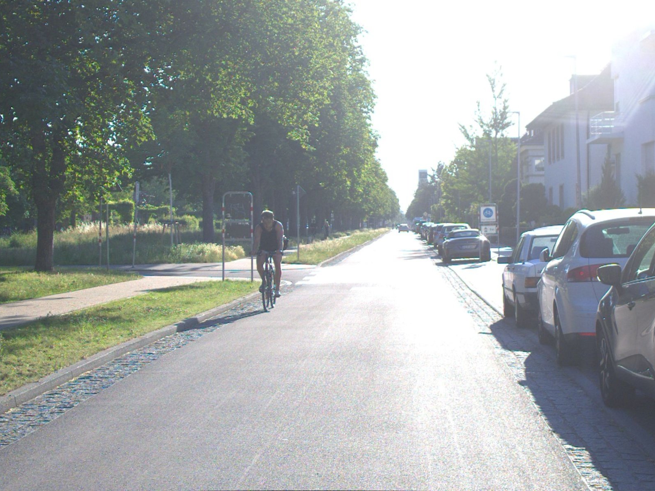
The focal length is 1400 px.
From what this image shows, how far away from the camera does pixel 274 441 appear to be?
9431 millimetres

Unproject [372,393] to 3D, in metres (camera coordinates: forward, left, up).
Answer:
(11.93, -0.38, -1.25)

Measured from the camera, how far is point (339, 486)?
7.93 metres

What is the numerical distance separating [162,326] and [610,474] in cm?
1122

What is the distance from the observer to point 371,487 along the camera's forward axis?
7841 millimetres

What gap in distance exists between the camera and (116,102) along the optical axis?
31501 mm

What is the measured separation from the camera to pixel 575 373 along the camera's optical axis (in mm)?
13800

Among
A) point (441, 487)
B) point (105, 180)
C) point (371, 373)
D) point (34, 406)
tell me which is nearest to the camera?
point (441, 487)

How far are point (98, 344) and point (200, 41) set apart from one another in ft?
52.8

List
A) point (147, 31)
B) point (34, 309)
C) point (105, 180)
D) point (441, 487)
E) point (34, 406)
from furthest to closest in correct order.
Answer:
point (105, 180)
point (147, 31)
point (34, 309)
point (34, 406)
point (441, 487)

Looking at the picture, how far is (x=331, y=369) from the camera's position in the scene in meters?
13.7

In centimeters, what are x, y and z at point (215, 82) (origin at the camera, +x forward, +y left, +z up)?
(3746, 299, 434)

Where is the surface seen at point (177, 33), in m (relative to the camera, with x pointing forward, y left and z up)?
(33.92, 3.65, 5.11)

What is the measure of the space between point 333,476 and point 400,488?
0.43m

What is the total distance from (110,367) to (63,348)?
1.13 meters

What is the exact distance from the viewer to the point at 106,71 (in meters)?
34.9

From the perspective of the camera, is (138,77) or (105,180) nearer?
(138,77)

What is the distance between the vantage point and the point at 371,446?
933cm

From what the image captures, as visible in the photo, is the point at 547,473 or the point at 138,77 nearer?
the point at 547,473

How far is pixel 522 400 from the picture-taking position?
11.7 metres

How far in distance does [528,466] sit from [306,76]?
2597 cm

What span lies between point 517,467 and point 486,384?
403 cm

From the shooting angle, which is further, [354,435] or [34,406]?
[34,406]
